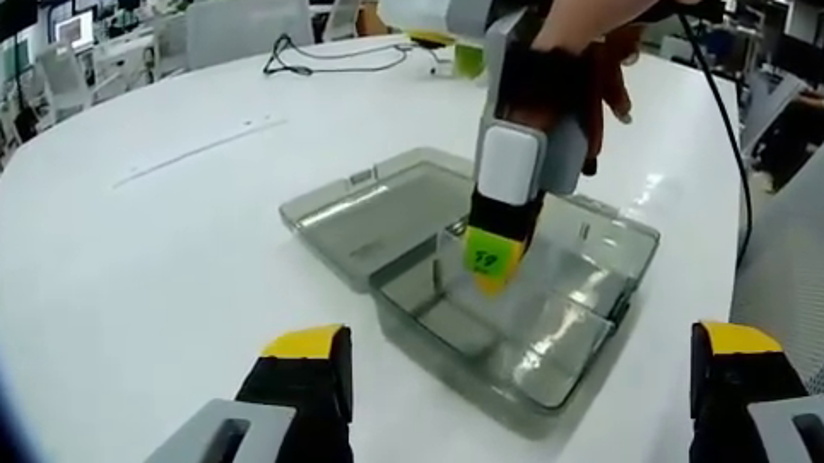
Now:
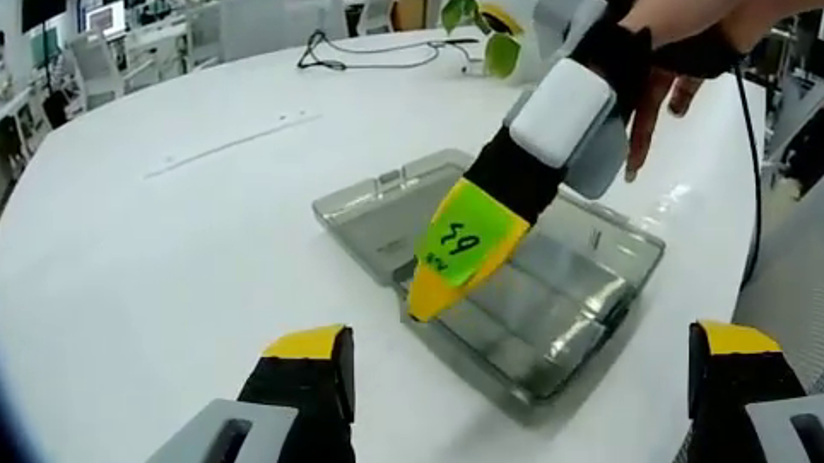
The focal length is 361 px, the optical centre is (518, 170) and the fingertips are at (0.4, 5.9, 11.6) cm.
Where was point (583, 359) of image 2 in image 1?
[587, 362]
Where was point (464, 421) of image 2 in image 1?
[460, 436]
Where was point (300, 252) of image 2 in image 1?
[269, 257]
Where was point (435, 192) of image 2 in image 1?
[409, 191]
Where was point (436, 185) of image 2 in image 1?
[411, 184]
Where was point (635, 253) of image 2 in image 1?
[615, 243]
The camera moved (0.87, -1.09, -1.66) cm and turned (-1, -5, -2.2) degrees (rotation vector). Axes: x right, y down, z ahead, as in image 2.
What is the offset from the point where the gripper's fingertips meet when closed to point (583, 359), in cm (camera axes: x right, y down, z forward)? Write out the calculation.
Same point in image 1: (587, 362)
Lens distortion: significant, but it mostly cancels in the depth
Corrected for the turn = (587, 362) rotated by (1, 5, 2.2) degrees = (612, 361)
Disparity in x = 612 - 583 = 29 px
Pixels from centre = 612 - 518 = 94 px
Depth = (focal length * move right - pixels from centre * move ahead) / disparity = (361 * 0.87 - 94 * (-1.66)) / 29 = (314.07 - (-156.04)) / 29 = 470.11 / 29 = 16.2 cm
Right of the camera ≈ 3.3 cm
Down from the camera ≈ 9.6 cm
From the fingertips = (right, down, depth) - fingertips = (3.3, 9.6, 16.2) - (0.4, 5.9, 11.6) = (2.9, 3.7, 4.6) cm
Between the fingers? no
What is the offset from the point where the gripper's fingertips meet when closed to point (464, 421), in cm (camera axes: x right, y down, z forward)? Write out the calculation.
Same point in image 1: (460, 436)
Lens distortion: too large to triangulate
Estimated depth ≈ 16.4 cm
Right of the camera ≈ -3.0 cm
Down from the camera ≈ 14.0 cm
From the fingertips = (right, down, depth) - fingertips = (-3.0, 14.0, 16.4) - (0.4, 5.9, 11.6) = (-3.4, 8.1, 4.8) cm
Between the fingers? no
